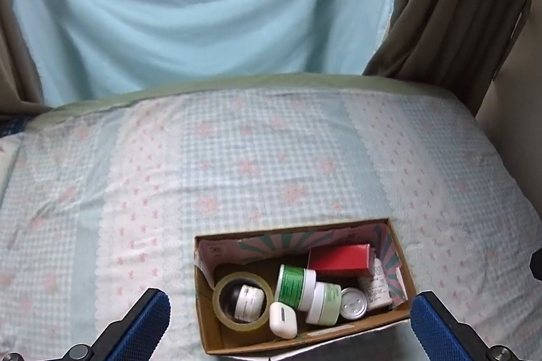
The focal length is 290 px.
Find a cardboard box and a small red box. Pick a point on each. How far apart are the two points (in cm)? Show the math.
Cardboard box: at (258, 252), depth ≈ 46.1 cm
Small red box: at (331, 260), depth ≈ 45.0 cm
Offset across the image ≈ 11.7 cm
Depth offset = 46.1 − 45.0 = 1.1 cm
Distance = √(offset across the image² + depth offset²) = √(11.7² + 1.1²) = 11.8 cm
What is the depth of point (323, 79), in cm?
77.8
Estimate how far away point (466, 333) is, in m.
0.077
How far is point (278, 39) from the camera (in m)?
0.868
